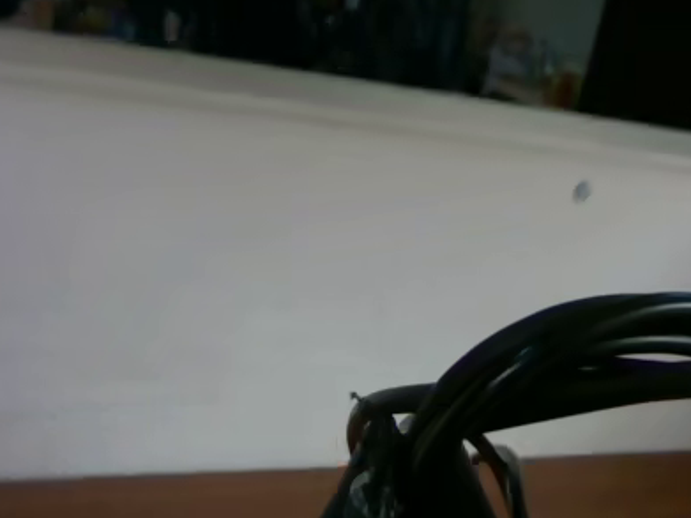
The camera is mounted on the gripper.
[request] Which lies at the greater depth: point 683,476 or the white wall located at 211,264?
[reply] point 683,476
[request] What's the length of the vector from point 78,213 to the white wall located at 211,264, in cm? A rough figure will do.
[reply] 10
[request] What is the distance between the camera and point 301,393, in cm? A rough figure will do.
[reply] 56
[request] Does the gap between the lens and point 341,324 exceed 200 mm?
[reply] Yes
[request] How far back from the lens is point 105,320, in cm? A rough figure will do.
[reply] 50
